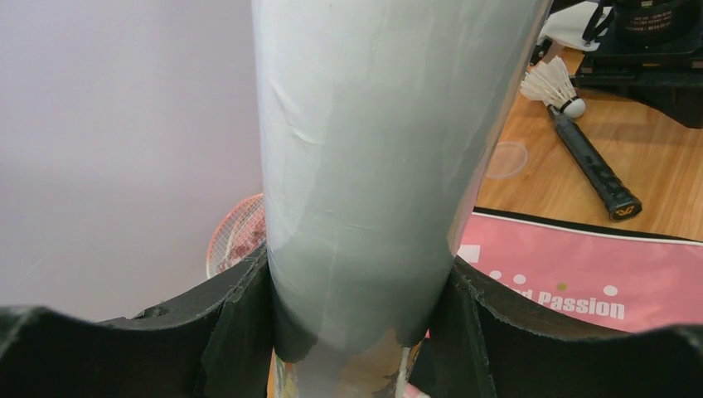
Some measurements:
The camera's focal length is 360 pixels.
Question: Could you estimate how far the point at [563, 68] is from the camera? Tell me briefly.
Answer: Estimated at 48.0 cm.

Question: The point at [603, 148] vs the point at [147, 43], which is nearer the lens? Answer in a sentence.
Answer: The nearer one is the point at [603, 148].

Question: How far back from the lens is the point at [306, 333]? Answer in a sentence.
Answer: It's 10.4 cm away.

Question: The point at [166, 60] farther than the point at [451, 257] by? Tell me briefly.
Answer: 48.9 cm.

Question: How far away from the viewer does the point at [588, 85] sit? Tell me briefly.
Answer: About 36.5 cm from the camera.

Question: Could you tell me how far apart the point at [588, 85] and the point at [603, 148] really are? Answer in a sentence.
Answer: My estimate is 10.5 cm.

